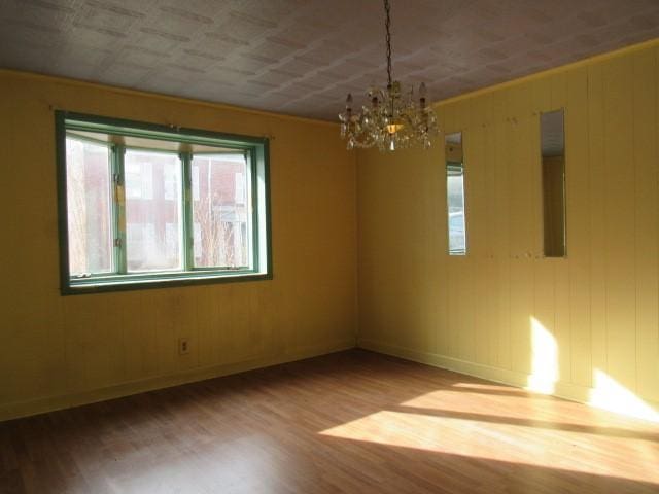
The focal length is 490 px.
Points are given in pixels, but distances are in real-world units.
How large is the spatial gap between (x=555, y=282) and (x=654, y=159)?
1.11 meters

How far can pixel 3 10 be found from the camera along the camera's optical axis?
2.60m

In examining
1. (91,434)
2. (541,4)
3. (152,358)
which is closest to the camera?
(541,4)

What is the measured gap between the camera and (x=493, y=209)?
4230 millimetres

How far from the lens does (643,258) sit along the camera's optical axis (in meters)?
3.35

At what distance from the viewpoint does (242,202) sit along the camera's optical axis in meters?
5.00

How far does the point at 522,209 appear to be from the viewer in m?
4.03

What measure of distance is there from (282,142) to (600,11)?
2996 mm

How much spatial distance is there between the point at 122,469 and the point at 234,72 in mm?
2739

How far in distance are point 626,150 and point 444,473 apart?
2499 mm

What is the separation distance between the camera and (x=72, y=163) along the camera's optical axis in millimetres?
4012

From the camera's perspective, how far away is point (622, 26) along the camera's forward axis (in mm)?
2977

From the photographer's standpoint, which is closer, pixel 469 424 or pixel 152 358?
pixel 469 424

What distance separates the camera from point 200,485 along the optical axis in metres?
2.55

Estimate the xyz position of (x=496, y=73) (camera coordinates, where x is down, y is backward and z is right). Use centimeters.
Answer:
(-135, -382, 130)

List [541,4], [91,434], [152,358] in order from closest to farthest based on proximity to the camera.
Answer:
1. [541,4]
2. [91,434]
3. [152,358]

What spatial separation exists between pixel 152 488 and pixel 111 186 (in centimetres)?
264

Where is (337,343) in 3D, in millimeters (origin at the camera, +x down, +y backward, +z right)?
(1072, -5465, 86)

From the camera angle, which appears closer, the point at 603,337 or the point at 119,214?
the point at 603,337

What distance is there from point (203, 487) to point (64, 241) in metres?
2.23

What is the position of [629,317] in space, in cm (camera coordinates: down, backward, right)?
(49, -342, 209)

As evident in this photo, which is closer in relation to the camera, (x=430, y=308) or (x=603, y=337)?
(x=603, y=337)

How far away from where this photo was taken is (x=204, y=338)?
176 inches
